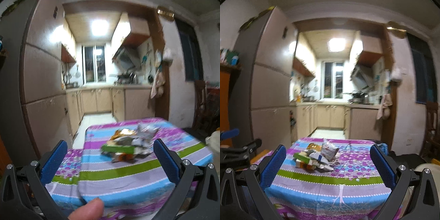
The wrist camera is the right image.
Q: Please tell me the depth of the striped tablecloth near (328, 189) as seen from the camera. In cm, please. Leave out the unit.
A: 27.9
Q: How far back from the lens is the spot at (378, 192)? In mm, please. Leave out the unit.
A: 244
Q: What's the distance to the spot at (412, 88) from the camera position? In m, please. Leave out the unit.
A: 1.090
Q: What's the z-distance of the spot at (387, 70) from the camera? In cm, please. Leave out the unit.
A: 124.3
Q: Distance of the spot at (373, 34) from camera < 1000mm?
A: no
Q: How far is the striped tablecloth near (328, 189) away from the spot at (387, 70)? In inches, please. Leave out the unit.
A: 60.0
